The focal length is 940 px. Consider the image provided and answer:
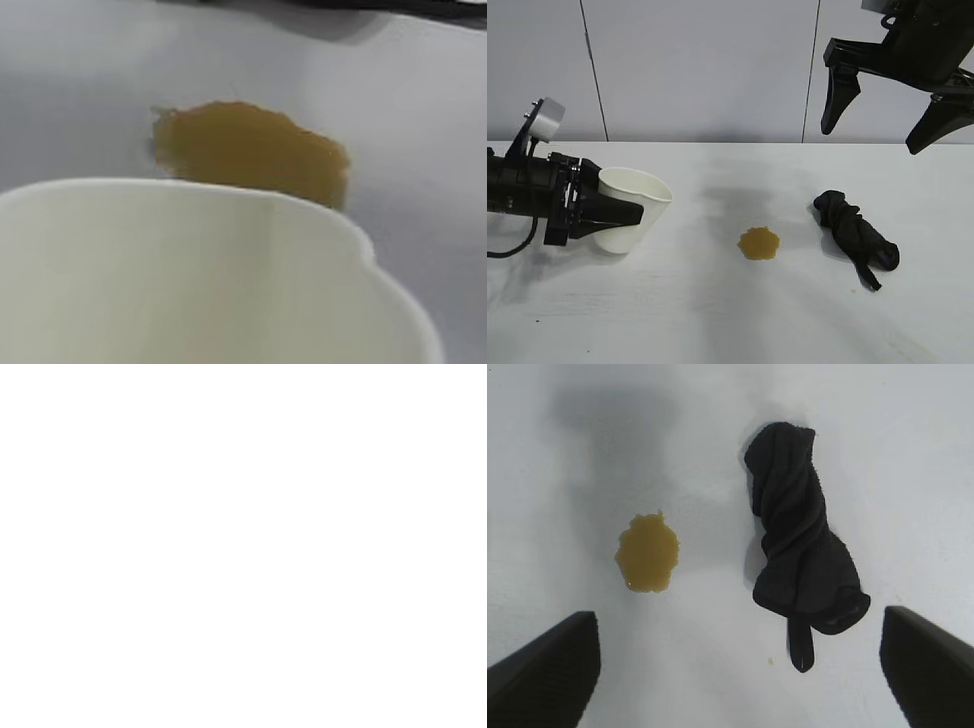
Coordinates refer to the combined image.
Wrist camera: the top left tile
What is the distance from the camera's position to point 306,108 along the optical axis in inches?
10.81

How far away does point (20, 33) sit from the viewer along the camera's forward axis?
29.0 centimetres

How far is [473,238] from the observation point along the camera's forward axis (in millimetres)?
243

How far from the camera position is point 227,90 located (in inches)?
10.89

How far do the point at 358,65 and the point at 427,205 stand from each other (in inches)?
2.42

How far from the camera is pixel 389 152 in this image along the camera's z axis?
0.870 feet

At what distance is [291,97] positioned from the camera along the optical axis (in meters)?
0.277

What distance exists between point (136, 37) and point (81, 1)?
0.027 m

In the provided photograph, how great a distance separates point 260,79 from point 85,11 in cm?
6.4

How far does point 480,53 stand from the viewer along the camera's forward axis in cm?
30.5

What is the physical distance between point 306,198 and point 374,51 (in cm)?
7.8

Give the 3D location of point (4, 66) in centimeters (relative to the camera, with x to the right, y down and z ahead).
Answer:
(-7.0, -3.4, 27.6)

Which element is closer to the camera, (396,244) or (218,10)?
(396,244)

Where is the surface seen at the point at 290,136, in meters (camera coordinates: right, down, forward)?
(0.012, -0.012, 0.258)

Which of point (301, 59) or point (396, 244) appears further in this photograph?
point (301, 59)

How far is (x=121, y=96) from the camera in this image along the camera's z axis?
27.0cm

